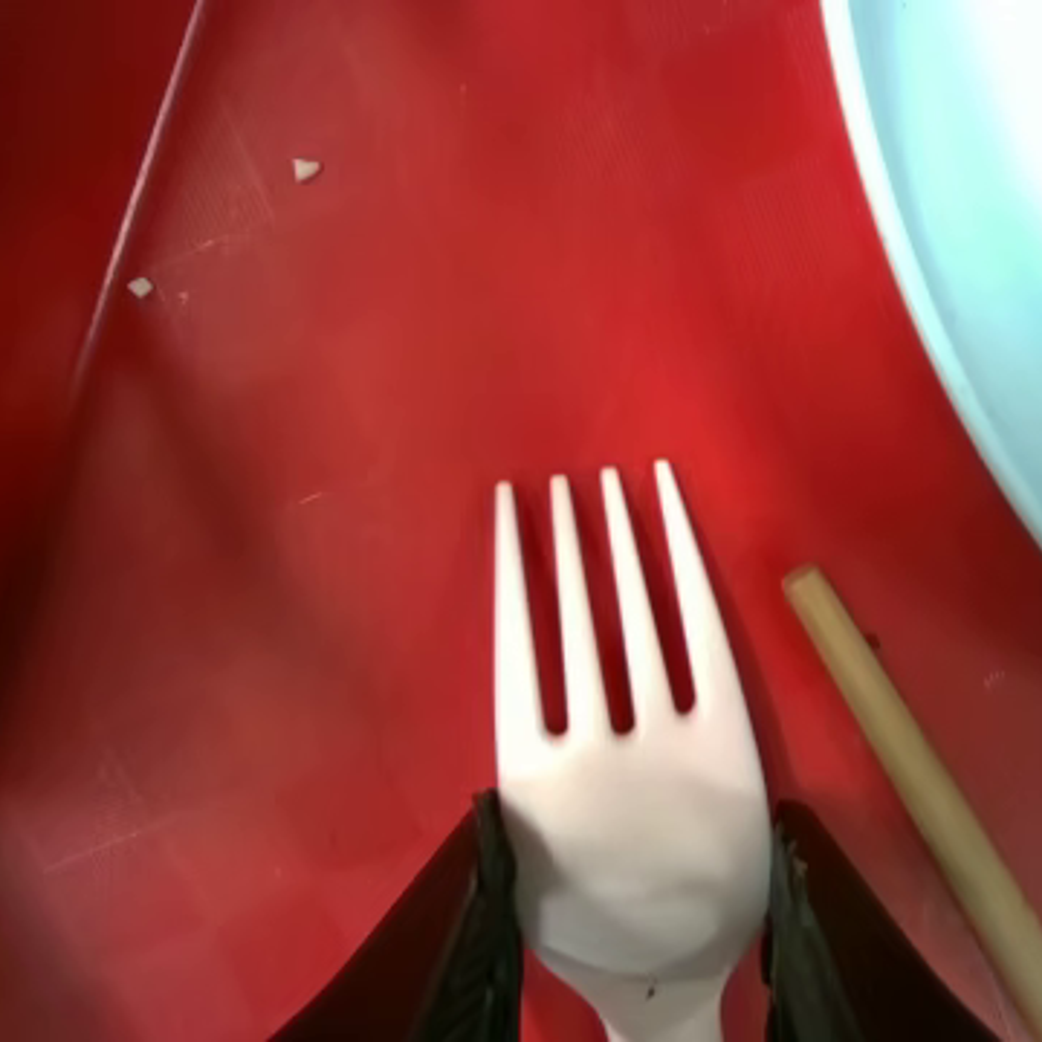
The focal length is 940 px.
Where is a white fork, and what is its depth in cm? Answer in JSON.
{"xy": [635, 808], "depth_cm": 9.0}
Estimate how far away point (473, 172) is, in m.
0.087
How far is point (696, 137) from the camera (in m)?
0.088
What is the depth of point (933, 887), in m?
0.103
